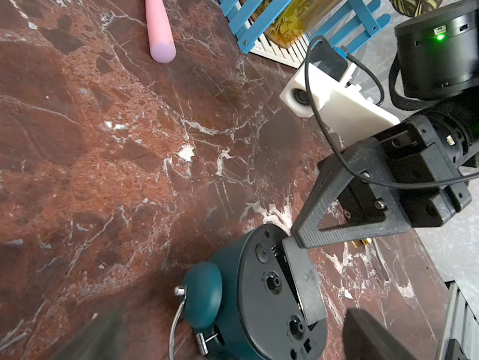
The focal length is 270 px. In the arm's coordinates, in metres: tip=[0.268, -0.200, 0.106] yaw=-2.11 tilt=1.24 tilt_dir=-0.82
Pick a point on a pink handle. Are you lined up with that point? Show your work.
Pink handle: pixel (158, 28)
Going straight down, the gripper lands at: (122, 355)
Error right in the picture ≈ -0.039 m, ignoring height (the point only appears right of the landing spot because of the viewpoint)
Error up in the picture ≈ 0.258 m
Picture right, in the arm's axes = (cos(yaw), sin(yaw)) = (cos(-2.11), sin(-2.11)) = (-0.513, -0.858)
Picture up, in the arm's axes = (-sin(yaw), cos(yaw)) = (0.858, -0.513)
Move = error right * picture right + error up * picture up = -0.039 * (-0.513, -0.858) + 0.258 * (0.858, -0.513) = (0.241, -0.099) m
New position = tip + move = (0.268, -0.200) + (0.241, -0.099) = (0.509, -0.299) m
Distance to move = sqrt(0.241^2 + (-0.099)^2) = 0.261 m
Lined up (within 0.02 m)? 0.261 >= 0.02, so no
